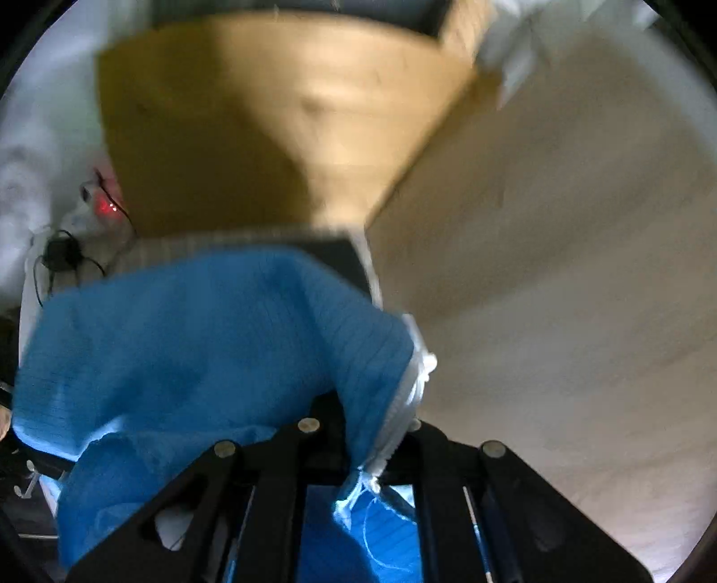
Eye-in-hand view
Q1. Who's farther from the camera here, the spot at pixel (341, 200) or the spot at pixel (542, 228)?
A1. The spot at pixel (341, 200)

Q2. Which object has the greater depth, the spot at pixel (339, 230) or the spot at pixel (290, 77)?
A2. The spot at pixel (339, 230)

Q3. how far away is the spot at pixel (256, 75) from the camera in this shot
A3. 0.165 m

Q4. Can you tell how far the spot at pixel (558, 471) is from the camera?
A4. 0.151 m

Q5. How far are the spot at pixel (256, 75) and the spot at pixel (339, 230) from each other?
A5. 0.251 m

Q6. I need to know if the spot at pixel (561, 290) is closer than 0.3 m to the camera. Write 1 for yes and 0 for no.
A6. 1

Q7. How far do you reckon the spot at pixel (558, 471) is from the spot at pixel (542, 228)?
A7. 0.197 m

